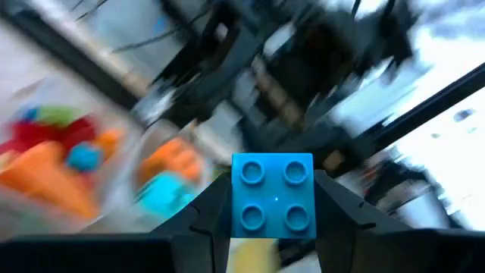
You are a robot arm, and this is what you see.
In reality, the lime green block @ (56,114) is 2.8 centimetres wide.
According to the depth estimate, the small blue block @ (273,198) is 9.1 centimetres from the camera.
